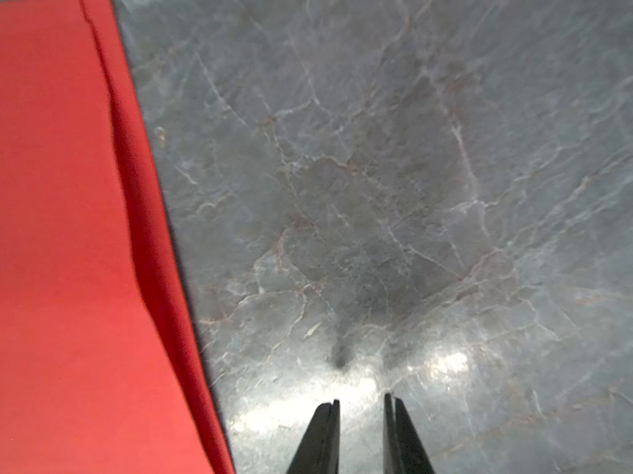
Forward distance along the gripper's axis, fingertips to the red sheet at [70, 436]? Roughly is fine. -> approximately 2 centimetres
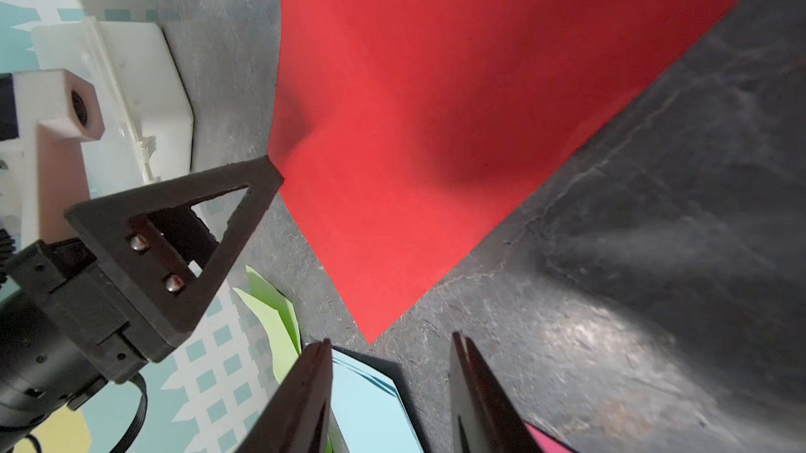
Forward distance along the gripper's axis, fingertips to the red sheet at [481, 25]? Roughly is fine. -> approximately 4 centimetres
